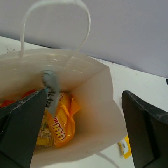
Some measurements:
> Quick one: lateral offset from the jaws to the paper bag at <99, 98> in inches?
1.0 right
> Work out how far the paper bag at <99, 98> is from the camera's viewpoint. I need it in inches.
10.8
